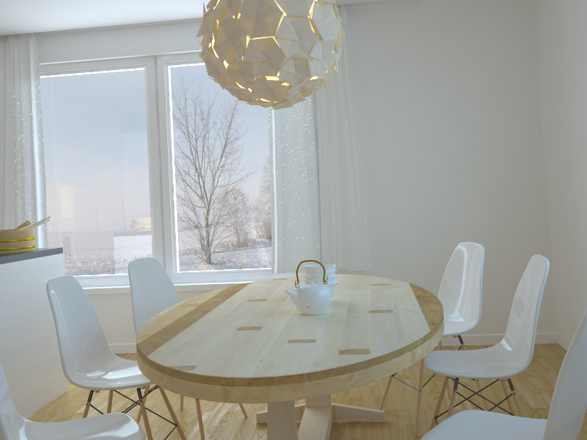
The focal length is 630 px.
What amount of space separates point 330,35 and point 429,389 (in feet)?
7.57

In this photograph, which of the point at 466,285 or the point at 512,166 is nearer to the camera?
the point at 466,285

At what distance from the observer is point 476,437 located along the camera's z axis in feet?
6.21

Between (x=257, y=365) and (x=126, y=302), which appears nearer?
(x=257, y=365)

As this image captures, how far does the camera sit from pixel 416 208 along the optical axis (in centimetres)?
493

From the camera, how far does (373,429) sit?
326cm

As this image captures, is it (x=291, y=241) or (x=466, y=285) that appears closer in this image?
(x=466, y=285)

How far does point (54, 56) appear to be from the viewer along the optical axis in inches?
207

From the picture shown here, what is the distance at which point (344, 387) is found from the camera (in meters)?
1.71

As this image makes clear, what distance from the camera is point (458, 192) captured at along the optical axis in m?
4.88

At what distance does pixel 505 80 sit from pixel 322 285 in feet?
10.1

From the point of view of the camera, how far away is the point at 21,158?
5.22 meters

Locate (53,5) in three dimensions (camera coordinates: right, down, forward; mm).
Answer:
(-1759, -1573, 4496)

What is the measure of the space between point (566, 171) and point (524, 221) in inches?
25.8

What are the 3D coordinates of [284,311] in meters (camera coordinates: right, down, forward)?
(-0.04, 0.37, 2.60)

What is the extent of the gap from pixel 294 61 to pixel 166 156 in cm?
293

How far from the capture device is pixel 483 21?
4809 mm

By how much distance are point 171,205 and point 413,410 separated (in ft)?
8.80

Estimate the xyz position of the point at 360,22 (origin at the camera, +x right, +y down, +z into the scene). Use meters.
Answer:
(0.54, -1.58, 4.92)

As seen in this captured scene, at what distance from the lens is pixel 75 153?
5349 millimetres

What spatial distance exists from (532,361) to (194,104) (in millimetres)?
3241

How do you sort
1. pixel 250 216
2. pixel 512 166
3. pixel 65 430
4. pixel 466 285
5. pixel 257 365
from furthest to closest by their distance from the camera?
1. pixel 250 216
2. pixel 512 166
3. pixel 466 285
4. pixel 65 430
5. pixel 257 365

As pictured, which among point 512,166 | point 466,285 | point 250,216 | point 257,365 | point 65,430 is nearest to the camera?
point 257,365
